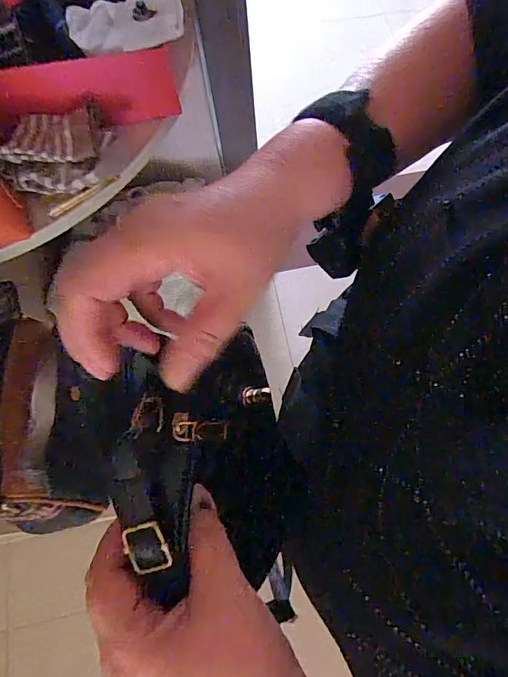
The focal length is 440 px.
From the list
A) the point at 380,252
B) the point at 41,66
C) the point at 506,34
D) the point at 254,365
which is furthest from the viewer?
the point at 41,66

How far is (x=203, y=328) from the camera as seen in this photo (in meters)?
0.203

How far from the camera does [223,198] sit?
8.49 inches

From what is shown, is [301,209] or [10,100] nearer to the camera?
[301,209]

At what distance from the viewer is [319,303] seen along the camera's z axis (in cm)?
44.7

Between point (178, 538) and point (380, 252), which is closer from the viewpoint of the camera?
point (178, 538)

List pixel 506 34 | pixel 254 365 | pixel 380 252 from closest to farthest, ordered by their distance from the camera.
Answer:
pixel 506 34
pixel 380 252
pixel 254 365

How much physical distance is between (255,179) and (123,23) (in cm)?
33.8

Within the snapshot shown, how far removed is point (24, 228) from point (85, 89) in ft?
0.525

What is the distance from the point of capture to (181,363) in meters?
0.202

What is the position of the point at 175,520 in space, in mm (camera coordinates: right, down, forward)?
(-40, 95, 241)

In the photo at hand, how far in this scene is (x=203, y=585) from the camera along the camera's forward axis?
8.99 inches

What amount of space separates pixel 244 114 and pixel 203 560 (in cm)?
90.5

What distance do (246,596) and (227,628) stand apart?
0.61 inches

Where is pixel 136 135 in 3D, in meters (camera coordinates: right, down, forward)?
(-0.141, -0.247, 0.535)

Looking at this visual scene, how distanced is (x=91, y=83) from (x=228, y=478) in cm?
41.9

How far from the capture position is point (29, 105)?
476 millimetres

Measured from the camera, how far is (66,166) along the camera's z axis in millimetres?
452

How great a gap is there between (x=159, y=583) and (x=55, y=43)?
487 mm

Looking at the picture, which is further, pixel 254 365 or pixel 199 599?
pixel 254 365

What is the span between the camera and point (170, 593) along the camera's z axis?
22.3 cm

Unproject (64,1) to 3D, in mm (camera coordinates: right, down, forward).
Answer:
(-190, -341, 443)

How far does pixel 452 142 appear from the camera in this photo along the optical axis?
0.812 ft
